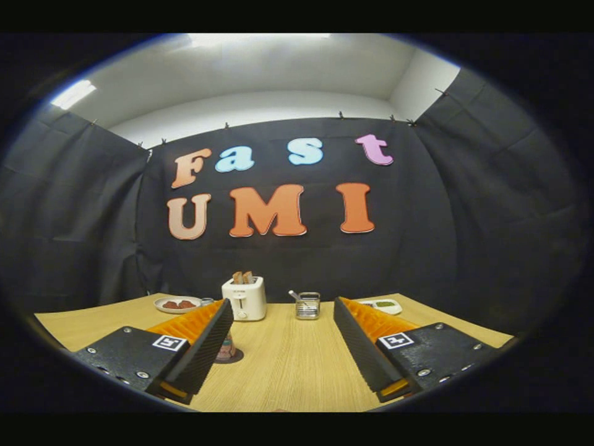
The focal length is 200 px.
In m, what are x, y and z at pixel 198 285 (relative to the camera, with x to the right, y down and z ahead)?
(-0.518, 0.382, 0.935)

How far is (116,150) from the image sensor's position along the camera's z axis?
0.777 m

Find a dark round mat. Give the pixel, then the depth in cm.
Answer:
(237, 357), 35.1 cm

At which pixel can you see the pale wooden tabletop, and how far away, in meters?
[284,365], 0.323 meters

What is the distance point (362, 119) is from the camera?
106.3 cm

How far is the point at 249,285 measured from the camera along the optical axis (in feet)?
2.055

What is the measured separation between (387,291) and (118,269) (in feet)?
4.538

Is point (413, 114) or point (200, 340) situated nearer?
point (200, 340)

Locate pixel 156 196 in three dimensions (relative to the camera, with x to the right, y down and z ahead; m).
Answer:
(-0.840, -0.198, 1.000)

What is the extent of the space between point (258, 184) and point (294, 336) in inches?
31.89

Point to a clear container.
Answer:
[307, 306]

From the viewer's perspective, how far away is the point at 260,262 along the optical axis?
0.947m

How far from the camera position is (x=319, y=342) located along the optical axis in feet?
1.426

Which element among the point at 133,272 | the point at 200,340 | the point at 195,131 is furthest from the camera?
the point at 195,131

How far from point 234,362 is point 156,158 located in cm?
138.4

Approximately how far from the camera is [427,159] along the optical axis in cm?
98.1

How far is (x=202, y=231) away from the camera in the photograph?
0.985 m

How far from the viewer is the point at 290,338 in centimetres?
47.2

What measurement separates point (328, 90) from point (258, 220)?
1646 mm

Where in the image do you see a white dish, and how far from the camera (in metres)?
(384, 305), 0.648 metres

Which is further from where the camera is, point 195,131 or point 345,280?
point 195,131

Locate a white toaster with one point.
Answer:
(244, 298)
